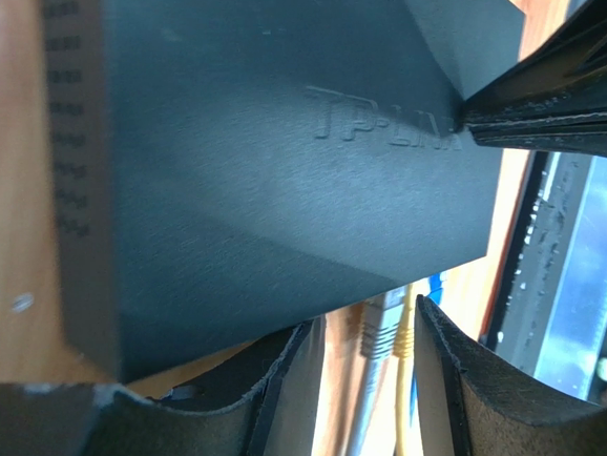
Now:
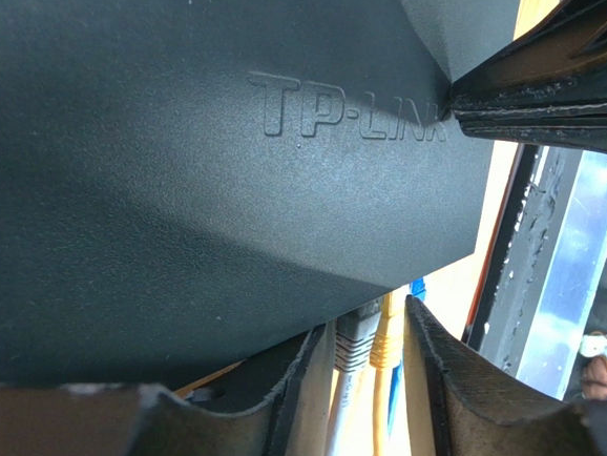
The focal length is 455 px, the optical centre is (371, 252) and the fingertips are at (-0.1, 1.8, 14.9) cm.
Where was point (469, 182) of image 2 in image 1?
[481, 188]
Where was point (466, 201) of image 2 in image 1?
[478, 205]
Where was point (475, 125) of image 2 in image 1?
[485, 135]
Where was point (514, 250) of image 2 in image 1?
[525, 262]
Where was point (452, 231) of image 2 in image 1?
[466, 232]
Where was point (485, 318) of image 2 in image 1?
[499, 328]
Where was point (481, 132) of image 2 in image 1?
[491, 142]
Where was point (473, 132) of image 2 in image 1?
[484, 142]
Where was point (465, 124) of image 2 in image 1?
[477, 135]
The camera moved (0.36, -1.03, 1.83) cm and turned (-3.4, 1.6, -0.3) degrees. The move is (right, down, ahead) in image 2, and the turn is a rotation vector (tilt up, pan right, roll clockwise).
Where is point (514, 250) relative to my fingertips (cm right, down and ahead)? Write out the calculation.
Same point in image 1: (525, 262)
Lens distortion: small
Without the rotation = (525, 262) rotated by (3.4, -1.6, 0.3) degrees = (511, 236)
Parallax in y = 236 - 250 = -14 px
Pixels from centre = 236 - 252 = -16 px
Depth = (focal length * move down - pixels from centre * move ahead) / parallax = (455 * (-1.03) - (-16) * 1.83) / (-14) = (-468.65 - (-29.28)) / (-14) = -439.37 / (-14) = 31.4 cm
Right of the camera = (x - centre x) * depth / focal length = (514 - 371) * 31.4 / 455 = 9.9 cm
Down from the camera = (y - centre y) * depth / focal length = (250 - 252) * 31.4 / 455 = -0.1 cm
From the fingertips = (right, down, depth) - fingertips = (9.9, -0.1, 31.4) - (-0.1, 1.8, 14.9) = (10.0, -1.9, 16.5) cm
Between the fingers? no
